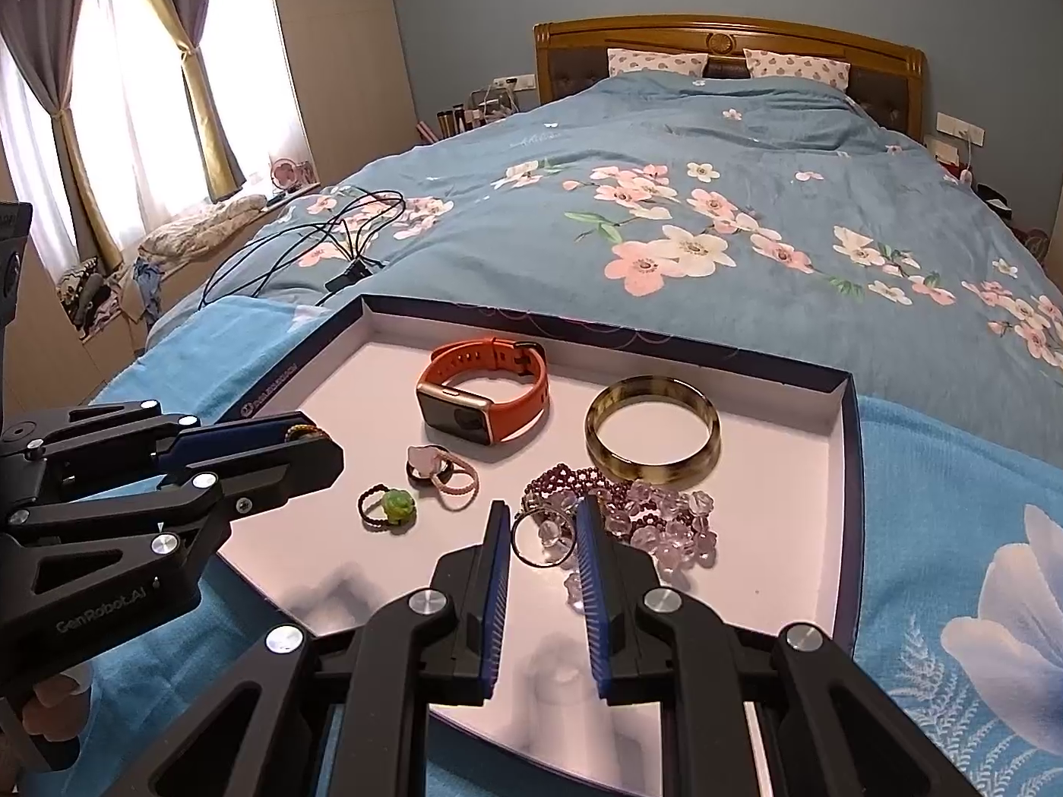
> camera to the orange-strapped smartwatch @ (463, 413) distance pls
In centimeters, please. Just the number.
21.2
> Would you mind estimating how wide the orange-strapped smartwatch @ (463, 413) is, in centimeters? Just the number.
6.3
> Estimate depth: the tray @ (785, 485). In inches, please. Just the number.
7.1
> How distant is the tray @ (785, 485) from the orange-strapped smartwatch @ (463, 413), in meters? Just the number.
0.148
